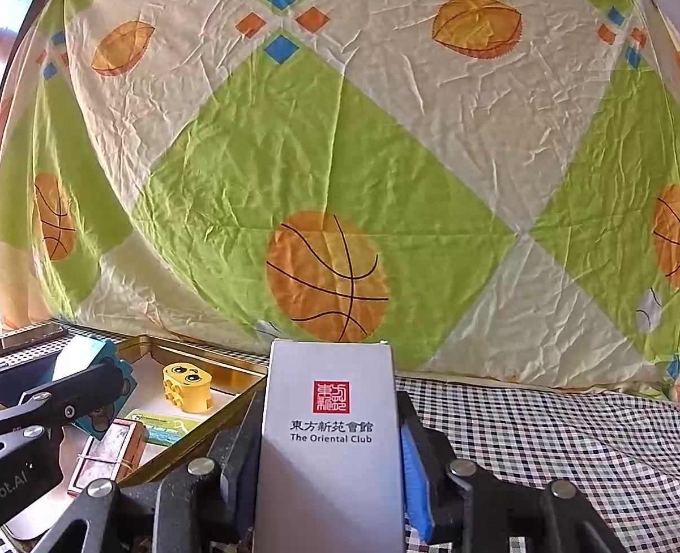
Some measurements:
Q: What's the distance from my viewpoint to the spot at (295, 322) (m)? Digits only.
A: 0.433
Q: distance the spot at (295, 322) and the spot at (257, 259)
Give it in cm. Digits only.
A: 9.3
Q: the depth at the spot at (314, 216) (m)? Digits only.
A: 0.415
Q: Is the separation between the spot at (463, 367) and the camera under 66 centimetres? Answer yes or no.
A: yes
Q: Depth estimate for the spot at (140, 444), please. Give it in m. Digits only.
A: 0.194
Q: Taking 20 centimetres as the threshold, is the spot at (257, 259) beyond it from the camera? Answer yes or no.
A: yes
